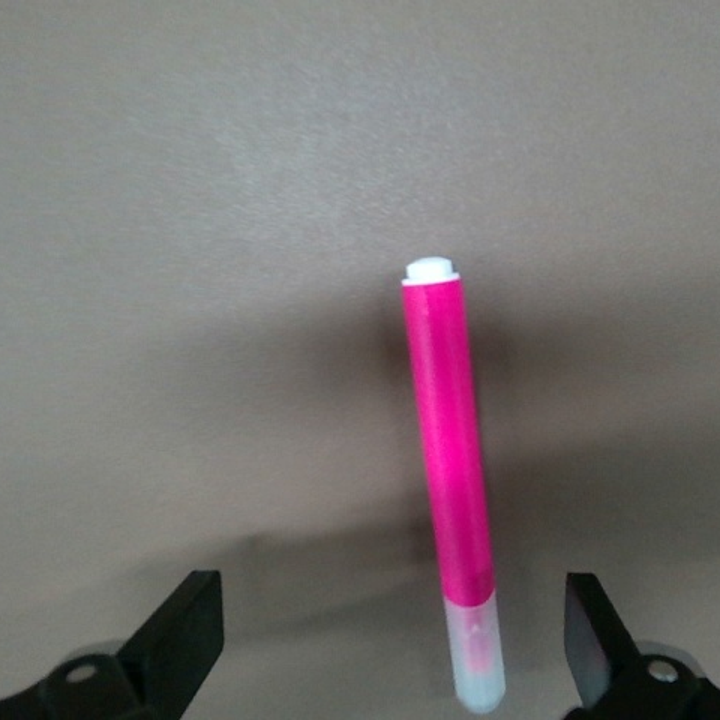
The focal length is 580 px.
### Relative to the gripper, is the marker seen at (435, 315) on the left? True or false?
false

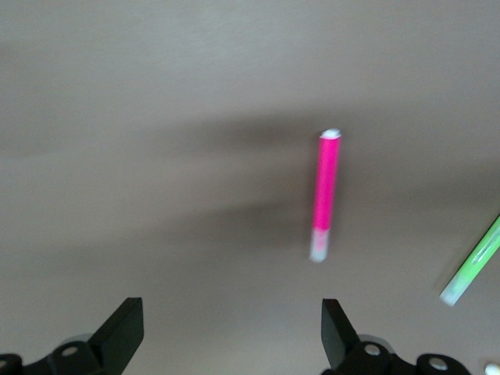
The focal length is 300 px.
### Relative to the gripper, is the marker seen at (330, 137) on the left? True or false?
false

